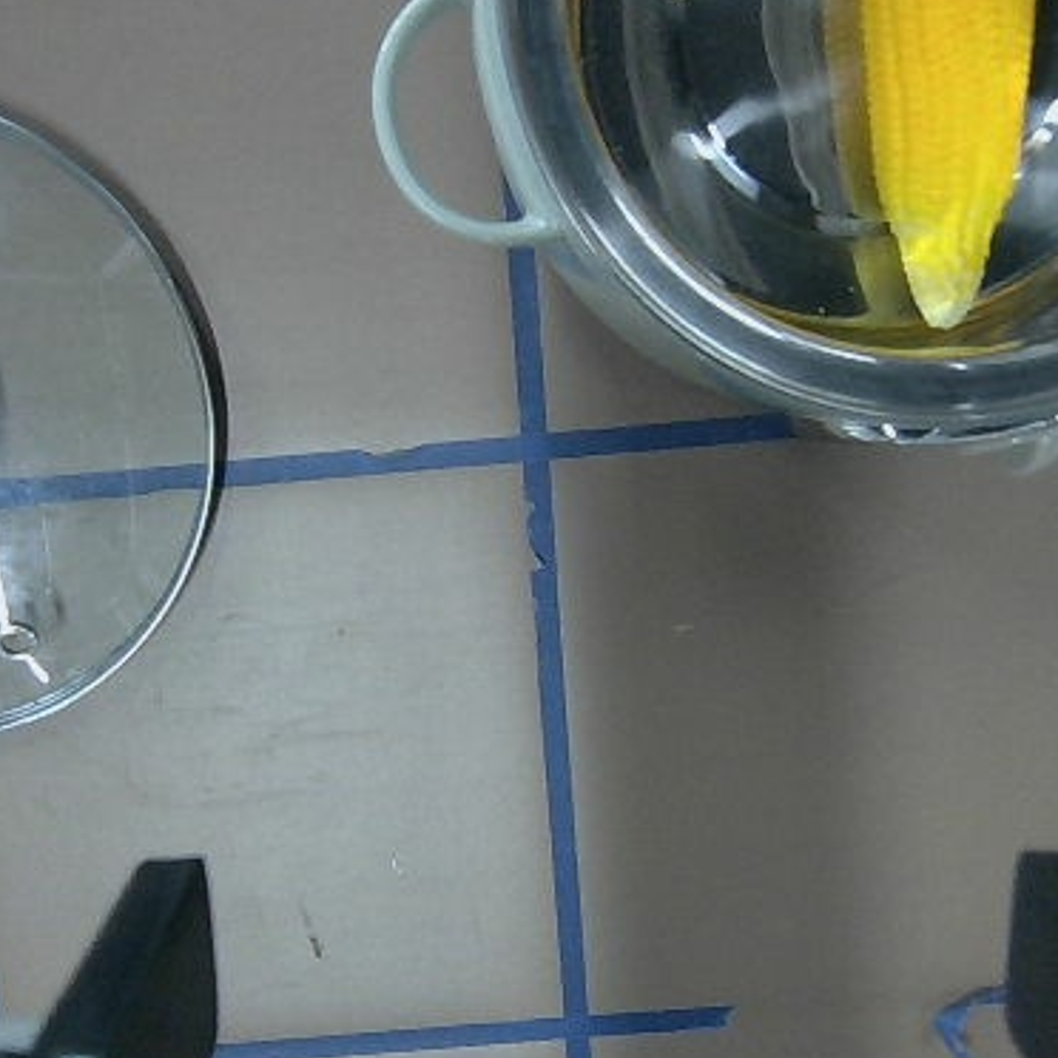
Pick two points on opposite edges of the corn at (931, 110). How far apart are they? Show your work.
Real span ~ 4.2 cm
Edge pixels: (868, 110), (1022, 110)
Span in pixels = 1022 - 868 = 154 px
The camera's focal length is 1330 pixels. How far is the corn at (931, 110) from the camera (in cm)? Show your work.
Distance = focal length * real span / span in pixels = 1330 * 4.2 / 154 = 36.3 cm
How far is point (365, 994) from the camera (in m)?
0.531
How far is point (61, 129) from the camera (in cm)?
45.9
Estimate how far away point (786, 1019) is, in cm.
53.4
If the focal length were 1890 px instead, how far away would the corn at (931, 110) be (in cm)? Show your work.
Distance = focal length * real span / span in pixels = 1890 * 4.2 / 154 = 51.5 cm
